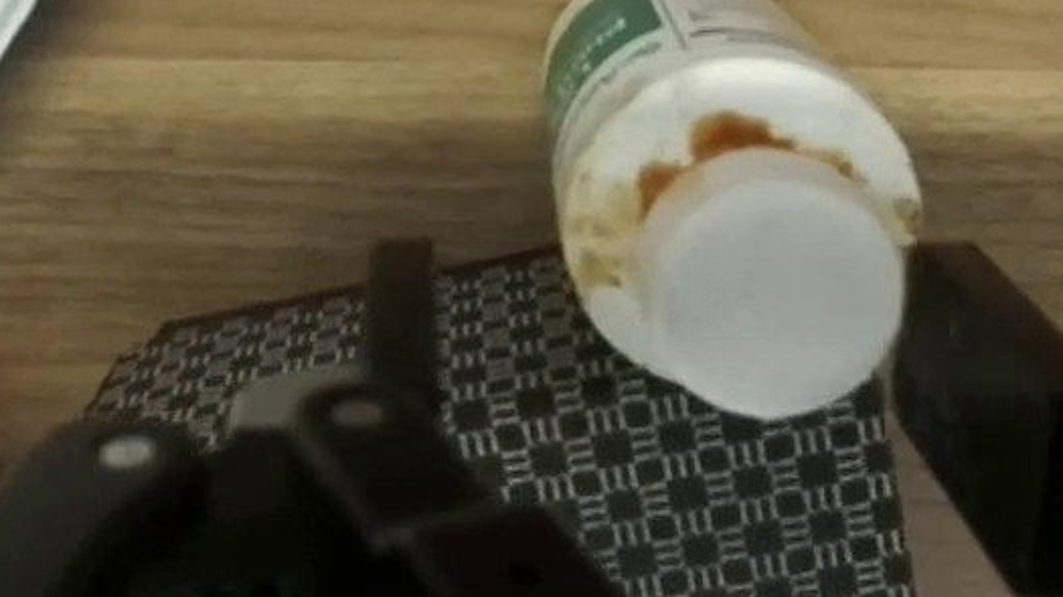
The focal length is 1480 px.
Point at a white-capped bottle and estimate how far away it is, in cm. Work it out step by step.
Position in the image: (723, 199)
Edges: (587, 315), (841, 71)
Span in the image = √((841 − 587)² + (315 − 71)²) = 352 px
Physical span ≈ 4.0 cm
Distance from the camera = focal length × physical span / span in the image = 1480 × 4.0 / 352 = 16.8 cm
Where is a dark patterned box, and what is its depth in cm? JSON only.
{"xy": [705, 521], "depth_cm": 20.0}
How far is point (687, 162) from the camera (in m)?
0.168
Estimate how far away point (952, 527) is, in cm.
26.9
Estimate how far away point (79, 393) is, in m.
0.268
